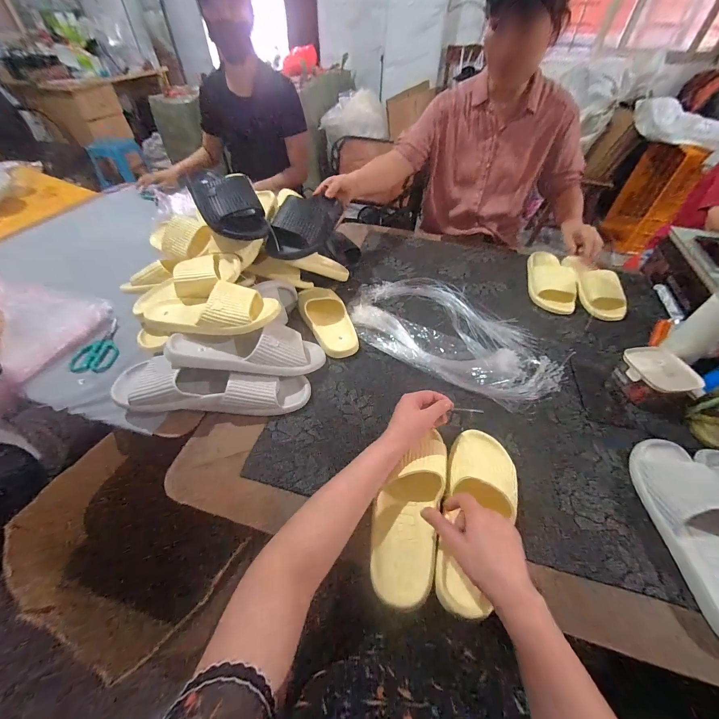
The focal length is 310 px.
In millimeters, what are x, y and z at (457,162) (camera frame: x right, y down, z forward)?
(317, -636, 1012)

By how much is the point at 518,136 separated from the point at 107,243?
4.311 ft

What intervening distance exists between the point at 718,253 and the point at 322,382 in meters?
1.17

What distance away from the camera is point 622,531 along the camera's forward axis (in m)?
0.47

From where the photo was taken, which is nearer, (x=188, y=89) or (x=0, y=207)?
(x=0, y=207)

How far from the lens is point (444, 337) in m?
0.72

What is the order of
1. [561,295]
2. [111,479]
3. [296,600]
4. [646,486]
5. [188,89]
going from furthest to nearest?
1. [188,89]
2. [561,295]
3. [111,479]
4. [646,486]
5. [296,600]

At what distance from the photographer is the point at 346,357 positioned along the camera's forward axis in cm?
69.0

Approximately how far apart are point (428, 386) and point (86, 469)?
658mm

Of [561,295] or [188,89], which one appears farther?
[188,89]

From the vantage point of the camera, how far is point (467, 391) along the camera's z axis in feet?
2.09

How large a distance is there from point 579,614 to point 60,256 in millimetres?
1358

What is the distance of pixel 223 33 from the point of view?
1.01 meters

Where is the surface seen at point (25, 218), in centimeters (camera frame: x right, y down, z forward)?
(-120.0, -50.7, 112.7)

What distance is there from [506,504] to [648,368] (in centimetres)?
42.7

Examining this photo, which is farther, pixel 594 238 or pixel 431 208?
pixel 431 208

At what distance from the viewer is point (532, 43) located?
29.72 inches

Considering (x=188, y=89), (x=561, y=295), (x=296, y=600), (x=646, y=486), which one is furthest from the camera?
(x=188, y=89)

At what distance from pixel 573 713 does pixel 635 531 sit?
0.29 metres

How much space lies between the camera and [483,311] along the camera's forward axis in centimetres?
78.7

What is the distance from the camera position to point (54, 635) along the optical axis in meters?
0.39

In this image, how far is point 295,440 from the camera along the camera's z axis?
553mm

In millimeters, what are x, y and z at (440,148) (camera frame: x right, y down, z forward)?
(255, -666, 990)
